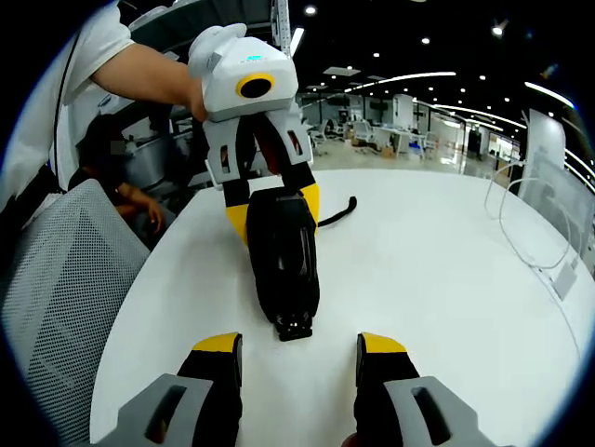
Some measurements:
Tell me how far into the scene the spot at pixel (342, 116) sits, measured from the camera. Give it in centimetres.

It's about 462 cm away.

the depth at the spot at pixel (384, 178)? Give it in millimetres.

Somewhere near 427 mm.

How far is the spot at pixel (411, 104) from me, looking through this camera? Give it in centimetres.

It's 386 cm away.

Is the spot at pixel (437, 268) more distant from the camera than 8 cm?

yes

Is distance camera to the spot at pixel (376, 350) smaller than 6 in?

yes

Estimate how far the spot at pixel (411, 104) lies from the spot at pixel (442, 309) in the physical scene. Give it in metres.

roughly 5.99 m

